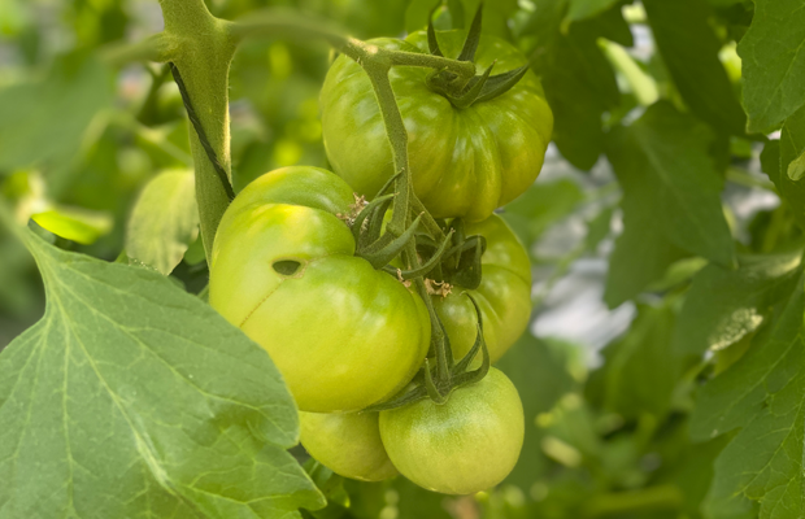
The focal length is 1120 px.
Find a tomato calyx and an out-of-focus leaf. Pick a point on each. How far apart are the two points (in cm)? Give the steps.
Tomato calyx: at (445, 379), depth ~ 36.5 cm
Out-of-focus leaf: at (665, 200), depth ~ 52.0 cm
Offset in the image plane ~ 12.6 cm
Depth offset = 52.0 - 36.5 = 15.5 cm
Distance = sqrt(offset in the image plane**2 + depth offset**2) = sqrt(12.6**2 + 15.5**2) = 20.0 cm
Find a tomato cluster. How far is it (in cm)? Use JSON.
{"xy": [377, 308], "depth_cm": 34.1}
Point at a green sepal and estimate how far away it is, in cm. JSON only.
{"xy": [471, 354], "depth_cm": 36.9}
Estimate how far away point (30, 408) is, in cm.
34.0
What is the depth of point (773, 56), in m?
0.366
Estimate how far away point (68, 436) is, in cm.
33.5
